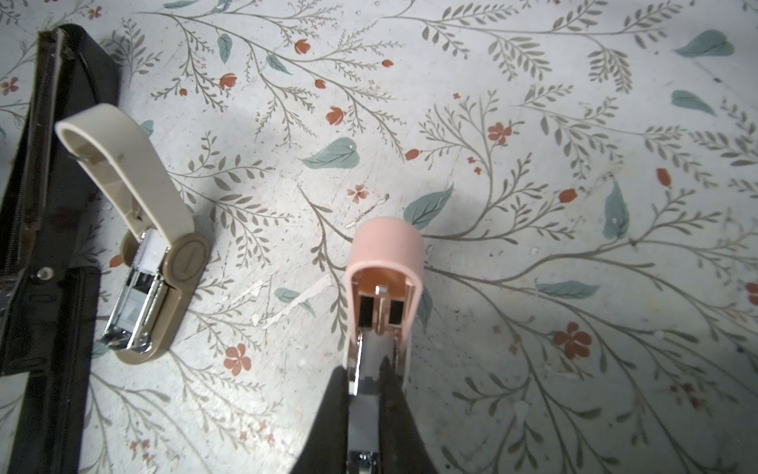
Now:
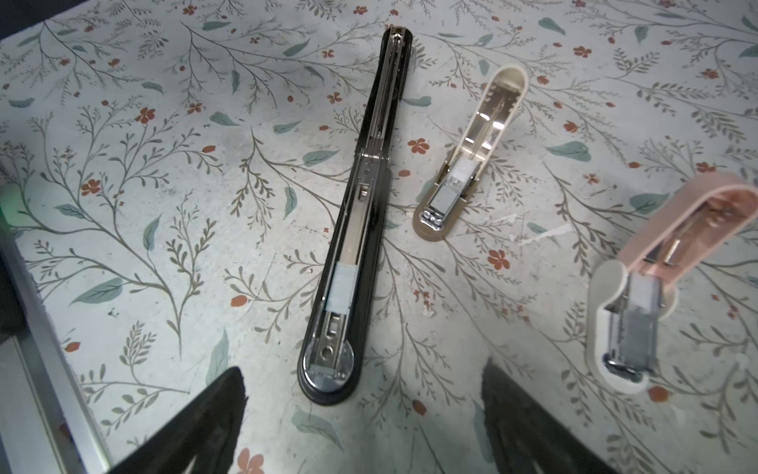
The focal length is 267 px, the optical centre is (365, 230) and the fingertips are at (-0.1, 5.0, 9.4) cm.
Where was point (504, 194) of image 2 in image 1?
[247, 253]
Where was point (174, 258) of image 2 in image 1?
out of view
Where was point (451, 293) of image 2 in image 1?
[177, 431]
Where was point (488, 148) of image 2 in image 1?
[154, 221]
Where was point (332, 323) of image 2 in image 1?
out of view
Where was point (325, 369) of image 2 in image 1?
out of view
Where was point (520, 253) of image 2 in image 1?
[264, 341]
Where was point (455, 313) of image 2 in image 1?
[182, 459]
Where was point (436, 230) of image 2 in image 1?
[139, 353]
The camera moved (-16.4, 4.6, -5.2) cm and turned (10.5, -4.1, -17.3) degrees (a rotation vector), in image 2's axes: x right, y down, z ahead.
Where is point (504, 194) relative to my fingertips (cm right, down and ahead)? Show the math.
Same point in image 1: (247, 253)
Lens distortion: small
Without the rotation = (247, 253) rotated by (-10.5, 4.1, 17.3) degrees = (258, 268)
Disparity in x = 258 - 504 = -246 px
Pixels from centre = 258 - 365 = -107 px
Depth = (focal length * move right - pixels from centre * move ahead) / disparity = (267 * (-16.4) - (-107) * (-5.2)) / (-246) = (-4378.8 - 556.4) / (-246) = -4935.2 / (-246) = 20.1 cm
Right of the camera: about 10.6 cm
Down from the camera: about -2.6 cm
From the fingertips = (right, down, depth) - fingertips = (10.6, -2.6, 20.1) - (-0.1, 5.0, 9.4) = (10.7, -7.6, 10.7) cm
Between the fingers? no
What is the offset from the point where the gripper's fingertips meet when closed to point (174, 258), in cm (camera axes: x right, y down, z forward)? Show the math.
Same point in image 1: out of view, so can't triangulate
Depth by eye: about 19.0 cm
Right of the camera = (x - centre x) * depth / focal length = (174 - 365) * 19.0 / 267 = -13.6 cm
Down from the camera = (y - centre y) * depth / focal length = (258 - 230) * 19.0 / 267 = 2.0 cm
From the fingertips = (right, down, depth) - fingertips = (-13.6, 2.0, 19.0) - (-0.1, 5.0, 9.4) = (-13.5, -3.0, 9.6) cm
Between the fingers? no
